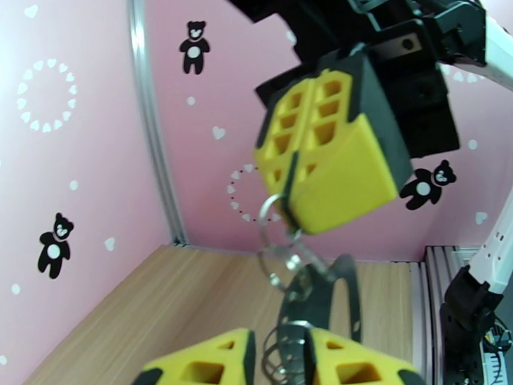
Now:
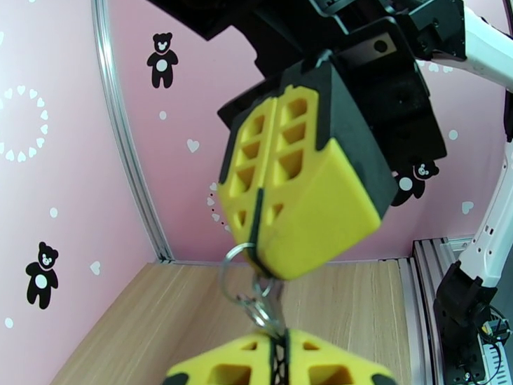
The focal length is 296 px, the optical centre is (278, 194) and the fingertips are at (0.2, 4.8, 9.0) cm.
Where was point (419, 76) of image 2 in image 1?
[440, 74]
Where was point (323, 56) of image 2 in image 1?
[356, 47]
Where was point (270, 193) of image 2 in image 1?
[304, 156]
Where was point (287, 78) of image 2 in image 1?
[324, 63]
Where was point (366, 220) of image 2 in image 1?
[385, 189]
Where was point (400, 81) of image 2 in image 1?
[423, 77]
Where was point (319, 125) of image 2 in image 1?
[351, 102]
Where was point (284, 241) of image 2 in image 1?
[314, 196]
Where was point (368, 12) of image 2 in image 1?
[398, 14]
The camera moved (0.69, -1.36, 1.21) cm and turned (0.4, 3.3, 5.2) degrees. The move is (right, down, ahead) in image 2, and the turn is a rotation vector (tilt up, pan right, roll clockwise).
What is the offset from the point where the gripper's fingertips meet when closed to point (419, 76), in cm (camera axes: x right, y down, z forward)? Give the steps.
Same point in image 1: (440, 74)
Lens distortion: too large to triangulate
Depth by eye ≈ 11.0 cm
Right of the camera ≈ 6.2 cm
Down from the camera ≈ -5.2 cm
Offset = (right, down, depth) - fingertips = (6.2, -5.2, 11.0) - (0.2, 4.8, 9.0) = (6.0, -10.0, 2.0) cm
Between the fingers? no
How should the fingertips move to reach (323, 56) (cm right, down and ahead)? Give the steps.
Same point in image 1: (356, 47)
Lens distortion: too large to triangulate
Depth by eye ≈ 11.2 cm
Right of the camera ≈ 1.9 cm
Down from the camera ≈ -5.8 cm
Offset = (right, down, depth) - fingertips = (1.9, -5.8, 11.2) - (0.2, 4.8, 9.0) = (1.7, -10.6, 2.2) cm
Between the fingers? no
